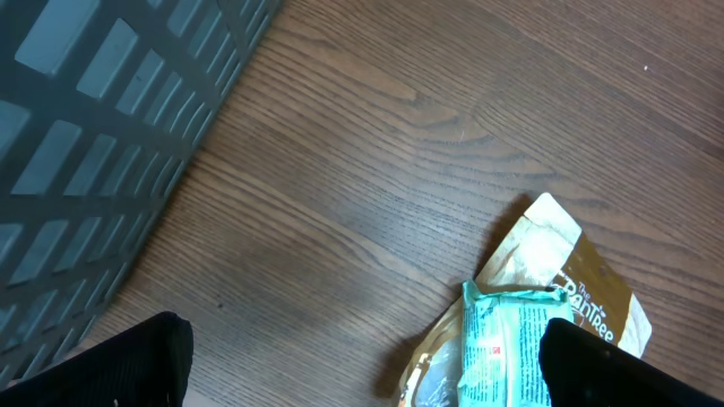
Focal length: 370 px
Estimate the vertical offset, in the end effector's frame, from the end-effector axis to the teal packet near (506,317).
10.7 centimetres down
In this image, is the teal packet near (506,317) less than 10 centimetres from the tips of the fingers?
no
